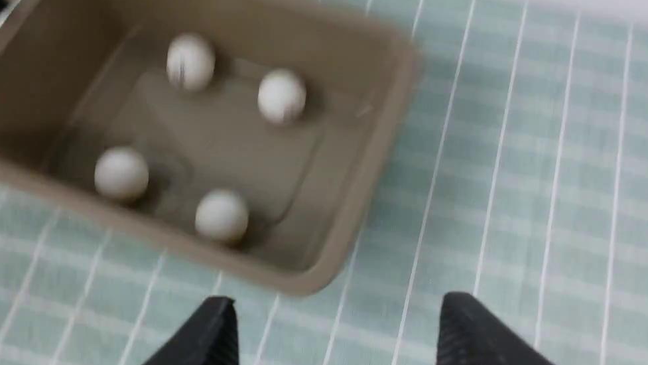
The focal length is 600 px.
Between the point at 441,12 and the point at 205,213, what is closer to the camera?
the point at 205,213

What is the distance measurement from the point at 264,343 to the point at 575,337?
229 mm

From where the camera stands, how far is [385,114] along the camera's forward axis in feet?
1.39

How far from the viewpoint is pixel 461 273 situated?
468mm

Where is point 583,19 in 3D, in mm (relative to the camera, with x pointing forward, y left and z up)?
(568, -243, 153)

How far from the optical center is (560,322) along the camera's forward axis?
45.1cm

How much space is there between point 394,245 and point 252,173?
0.13 meters

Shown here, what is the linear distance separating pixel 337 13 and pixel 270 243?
0.615 feet

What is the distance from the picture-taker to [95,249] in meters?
0.48

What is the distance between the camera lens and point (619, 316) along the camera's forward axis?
0.45 m

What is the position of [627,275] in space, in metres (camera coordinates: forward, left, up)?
(0.464, -0.232, -0.071)

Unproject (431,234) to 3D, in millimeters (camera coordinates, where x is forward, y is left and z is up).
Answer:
(483, -86, -42)

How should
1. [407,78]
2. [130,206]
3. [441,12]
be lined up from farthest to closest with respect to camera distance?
[441,12], [130,206], [407,78]

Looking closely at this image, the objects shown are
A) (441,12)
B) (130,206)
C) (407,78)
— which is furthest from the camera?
(441,12)

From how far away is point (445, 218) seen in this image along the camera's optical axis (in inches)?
19.21

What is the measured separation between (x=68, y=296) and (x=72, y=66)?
19.7 cm

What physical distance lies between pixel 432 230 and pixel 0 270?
34.5 cm

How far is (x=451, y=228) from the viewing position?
48.4 cm

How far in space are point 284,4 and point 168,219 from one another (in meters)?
0.20

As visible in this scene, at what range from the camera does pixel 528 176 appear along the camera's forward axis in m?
0.50

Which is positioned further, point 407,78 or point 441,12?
point 441,12

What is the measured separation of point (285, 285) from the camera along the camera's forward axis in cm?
37.1

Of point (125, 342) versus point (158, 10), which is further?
point (158, 10)
